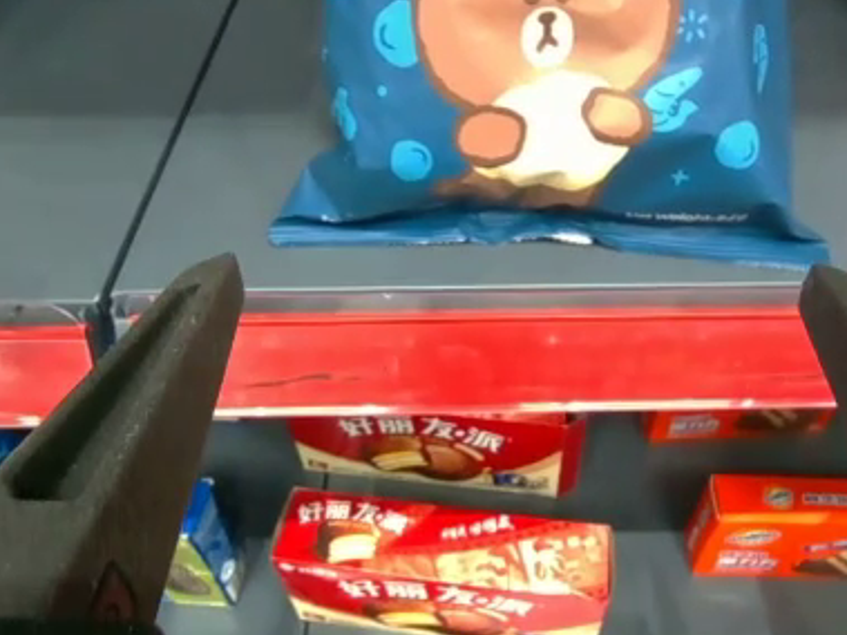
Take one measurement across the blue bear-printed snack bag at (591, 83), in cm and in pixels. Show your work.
Actual span ≈ 16.7 cm
Edge pixels: (331, 83), (787, 83)
Span in the image = 787 - 331 = 456 px
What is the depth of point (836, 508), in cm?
55.3
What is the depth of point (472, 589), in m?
0.513
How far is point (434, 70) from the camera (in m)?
0.242
